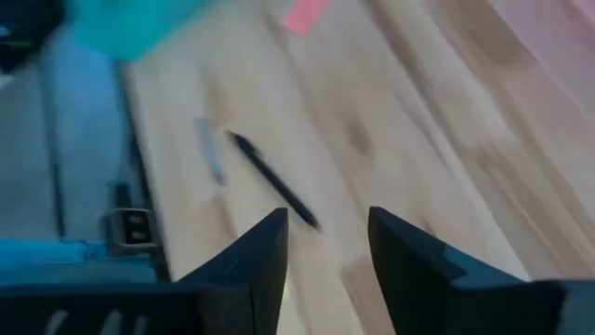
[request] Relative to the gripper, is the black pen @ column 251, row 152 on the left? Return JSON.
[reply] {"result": true}
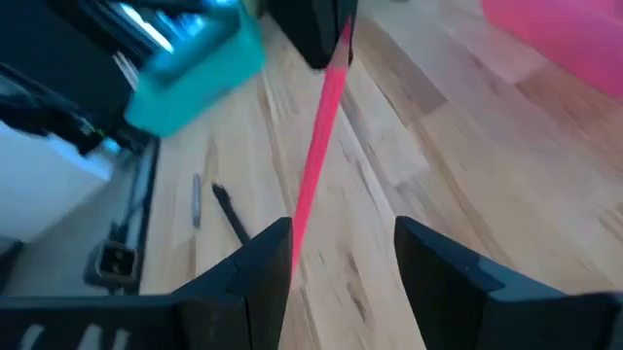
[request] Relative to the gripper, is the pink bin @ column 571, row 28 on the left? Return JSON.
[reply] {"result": false}
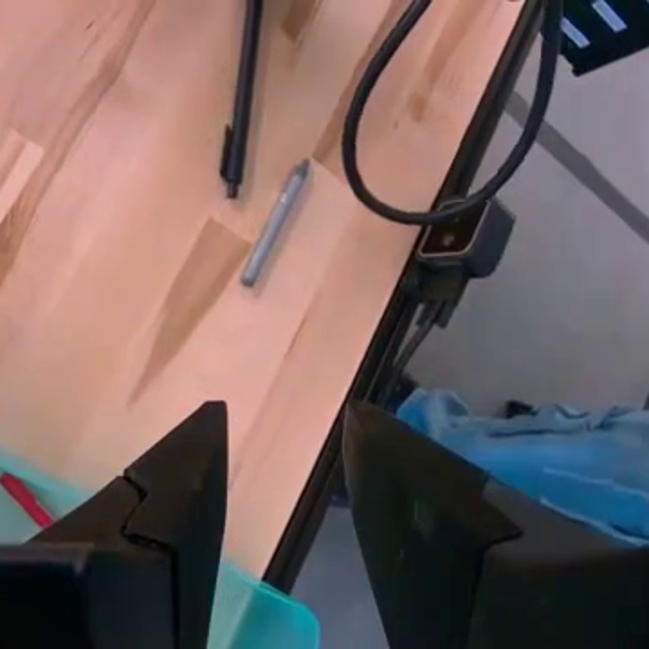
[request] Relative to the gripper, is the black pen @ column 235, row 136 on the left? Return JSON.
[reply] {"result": true}
